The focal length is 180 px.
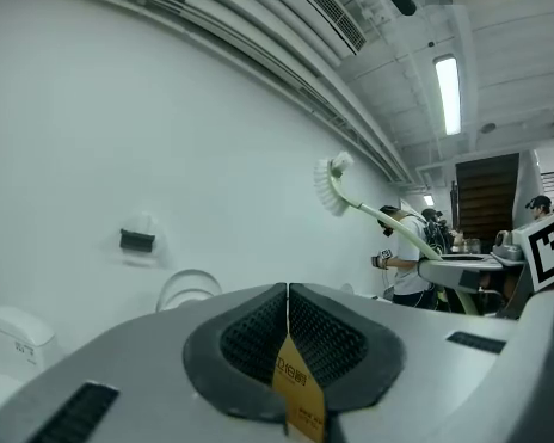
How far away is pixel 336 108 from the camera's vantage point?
159.8 cm

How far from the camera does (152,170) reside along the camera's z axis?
97.0cm

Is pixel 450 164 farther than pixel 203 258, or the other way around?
pixel 450 164

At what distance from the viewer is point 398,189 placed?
12.724 ft

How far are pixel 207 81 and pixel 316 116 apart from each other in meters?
1.21

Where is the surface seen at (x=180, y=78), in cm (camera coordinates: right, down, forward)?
(-71.9, -100.6, 97.1)

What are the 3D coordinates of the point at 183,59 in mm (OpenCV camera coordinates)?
(-737, -1188, 944)

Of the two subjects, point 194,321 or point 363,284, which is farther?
point 363,284

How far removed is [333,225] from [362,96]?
1.69 m

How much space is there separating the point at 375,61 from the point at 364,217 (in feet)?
7.07

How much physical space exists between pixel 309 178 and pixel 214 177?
1024 mm

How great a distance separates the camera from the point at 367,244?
2.74m

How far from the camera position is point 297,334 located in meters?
0.10

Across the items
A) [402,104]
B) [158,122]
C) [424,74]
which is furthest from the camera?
[402,104]

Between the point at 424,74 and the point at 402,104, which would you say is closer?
the point at 424,74

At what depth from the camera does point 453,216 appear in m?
3.40

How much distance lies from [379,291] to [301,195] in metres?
2.81

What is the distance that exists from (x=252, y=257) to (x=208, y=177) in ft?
2.34

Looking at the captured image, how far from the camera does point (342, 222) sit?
7.406 feet

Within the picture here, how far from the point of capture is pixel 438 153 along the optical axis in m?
2.27

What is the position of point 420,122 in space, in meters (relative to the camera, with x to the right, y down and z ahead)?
(2.124, -1.395, 1.930)

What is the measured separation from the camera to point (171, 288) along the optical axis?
0.91m

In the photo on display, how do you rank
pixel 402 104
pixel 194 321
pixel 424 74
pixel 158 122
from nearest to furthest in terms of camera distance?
1. pixel 194 321
2. pixel 158 122
3. pixel 424 74
4. pixel 402 104
